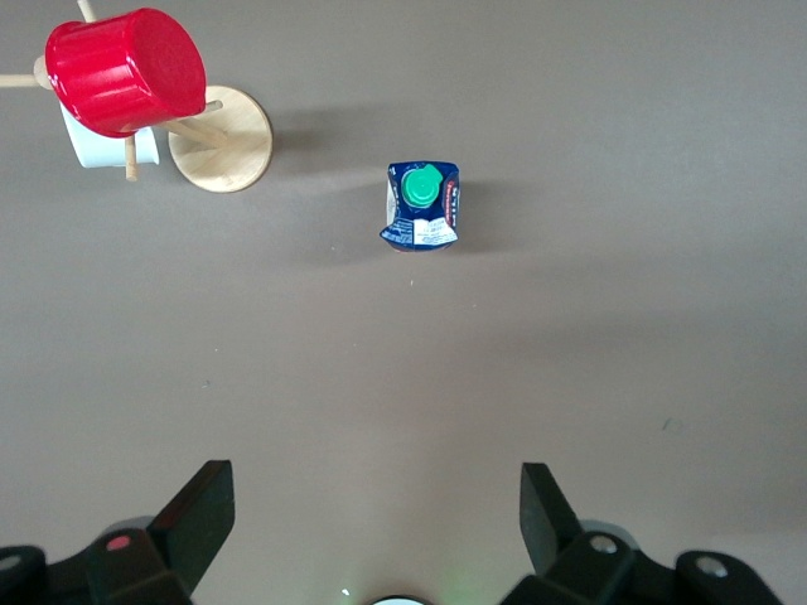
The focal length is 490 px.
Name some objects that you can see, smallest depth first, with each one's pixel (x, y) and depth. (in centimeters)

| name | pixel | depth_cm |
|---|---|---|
| red mug | [124, 74] | 30.2 |
| blue toothpaste tube | [423, 199] | 42.0 |
| white mug | [92, 149] | 43.9 |
| wooden mug holder | [225, 148] | 59.2 |

